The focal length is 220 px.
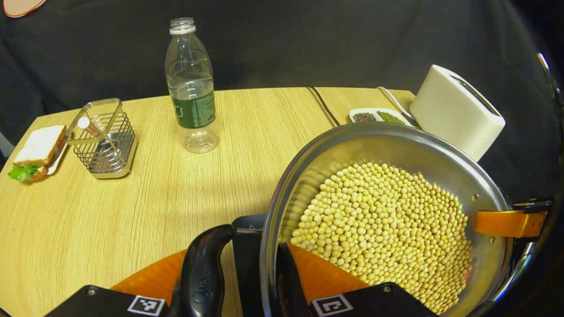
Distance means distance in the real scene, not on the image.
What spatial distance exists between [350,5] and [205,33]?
0.39 metres

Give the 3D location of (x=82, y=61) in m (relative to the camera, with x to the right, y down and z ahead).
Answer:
(-0.527, -0.303, 0.352)

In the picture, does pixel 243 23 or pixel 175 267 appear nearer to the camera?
pixel 175 267

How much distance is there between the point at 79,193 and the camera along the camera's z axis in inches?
10.35

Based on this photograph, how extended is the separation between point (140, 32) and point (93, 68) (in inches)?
7.60

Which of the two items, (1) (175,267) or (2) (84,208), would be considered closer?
(1) (175,267)

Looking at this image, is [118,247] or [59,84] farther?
[59,84]

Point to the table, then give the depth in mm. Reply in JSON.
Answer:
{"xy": [85, 225], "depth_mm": 227}

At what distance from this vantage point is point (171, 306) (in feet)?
0.22

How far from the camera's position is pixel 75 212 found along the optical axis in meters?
0.23

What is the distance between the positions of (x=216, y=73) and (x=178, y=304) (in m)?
0.59

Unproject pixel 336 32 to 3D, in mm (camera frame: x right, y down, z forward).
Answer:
(169, -378, 495)

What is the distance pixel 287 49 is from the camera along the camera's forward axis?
519 millimetres

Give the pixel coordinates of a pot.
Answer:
(387, 225)

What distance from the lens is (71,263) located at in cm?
17.3

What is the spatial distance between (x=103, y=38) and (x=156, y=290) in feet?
2.03

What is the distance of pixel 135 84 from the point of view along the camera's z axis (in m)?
0.49

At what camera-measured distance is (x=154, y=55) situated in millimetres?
432

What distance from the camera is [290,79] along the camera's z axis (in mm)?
606
